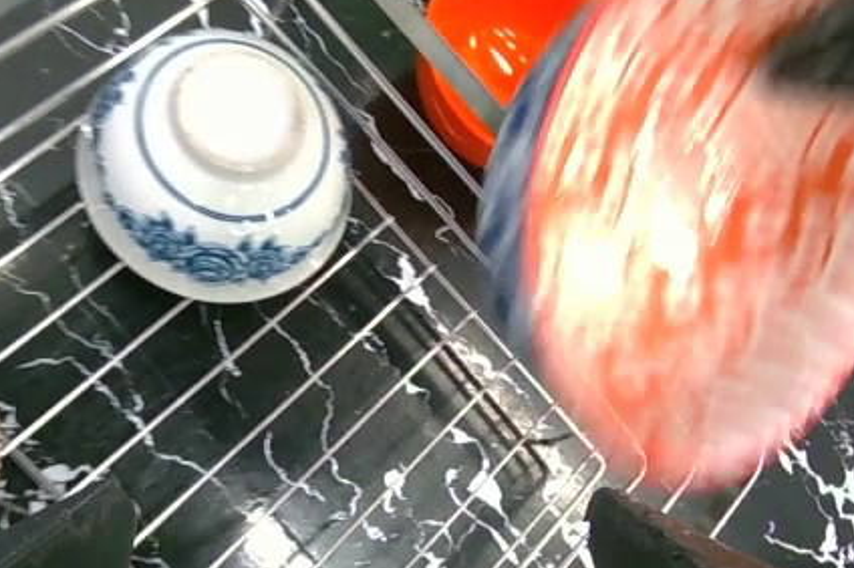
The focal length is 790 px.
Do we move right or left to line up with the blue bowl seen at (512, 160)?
Right

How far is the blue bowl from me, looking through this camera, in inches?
5.8 inches

